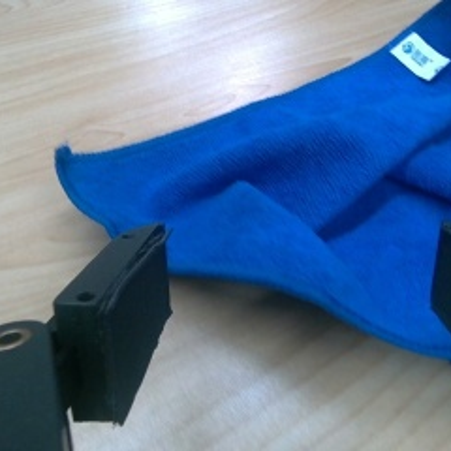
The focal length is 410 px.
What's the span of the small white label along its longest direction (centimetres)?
I'd put the small white label at 3.5 cm.
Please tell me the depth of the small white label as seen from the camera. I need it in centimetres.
Roughly 28.1 cm from the viewpoint.
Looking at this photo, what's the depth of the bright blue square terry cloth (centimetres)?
18.6 cm from the camera.
